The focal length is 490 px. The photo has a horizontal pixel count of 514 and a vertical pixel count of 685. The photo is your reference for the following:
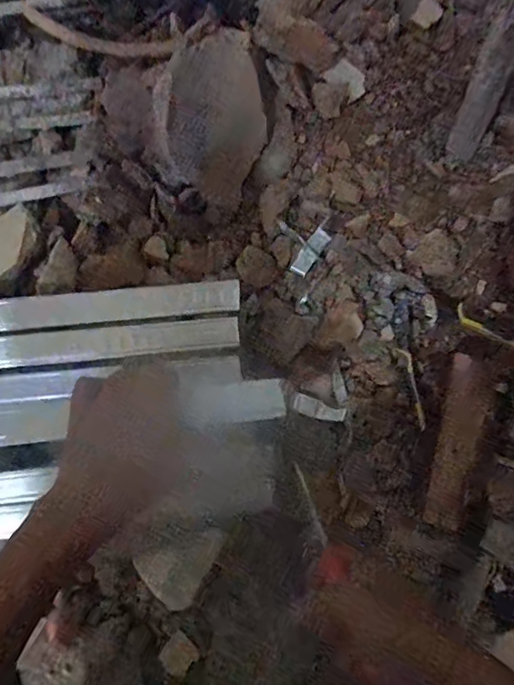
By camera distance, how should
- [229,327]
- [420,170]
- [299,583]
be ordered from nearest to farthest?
[229,327], [299,583], [420,170]

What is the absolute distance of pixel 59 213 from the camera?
708mm

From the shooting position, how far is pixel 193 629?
0.638 m

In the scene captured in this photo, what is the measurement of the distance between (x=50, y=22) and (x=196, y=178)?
0.336 meters

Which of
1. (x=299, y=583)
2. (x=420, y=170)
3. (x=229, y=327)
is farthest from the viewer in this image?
(x=420, y=170)

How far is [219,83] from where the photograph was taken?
67.6 cm

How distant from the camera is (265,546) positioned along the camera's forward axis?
640 millimetres

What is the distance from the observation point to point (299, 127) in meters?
0.683

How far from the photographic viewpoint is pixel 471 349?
1.996ft

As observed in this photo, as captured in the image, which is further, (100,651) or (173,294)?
(100,651)

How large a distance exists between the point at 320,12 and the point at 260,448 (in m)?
0.596

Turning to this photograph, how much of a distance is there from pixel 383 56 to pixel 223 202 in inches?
11.78

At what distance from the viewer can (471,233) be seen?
2.033ft

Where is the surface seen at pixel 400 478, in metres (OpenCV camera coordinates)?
(0.180, 0.170, 0.612)

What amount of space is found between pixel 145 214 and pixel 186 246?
0.077 meters

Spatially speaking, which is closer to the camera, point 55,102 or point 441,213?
point 441,213

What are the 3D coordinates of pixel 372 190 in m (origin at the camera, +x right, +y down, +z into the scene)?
(0.159, -0.209, 0.673)

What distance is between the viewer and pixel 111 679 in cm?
63.4

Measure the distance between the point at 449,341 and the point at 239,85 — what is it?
1.455 ft

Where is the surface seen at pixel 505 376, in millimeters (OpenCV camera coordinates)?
(297, 41, 583)

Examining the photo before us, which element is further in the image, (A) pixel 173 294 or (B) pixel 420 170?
(B) pixel 420 170

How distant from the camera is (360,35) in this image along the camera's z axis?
67.8 cm

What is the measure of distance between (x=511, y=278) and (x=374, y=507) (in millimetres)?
335
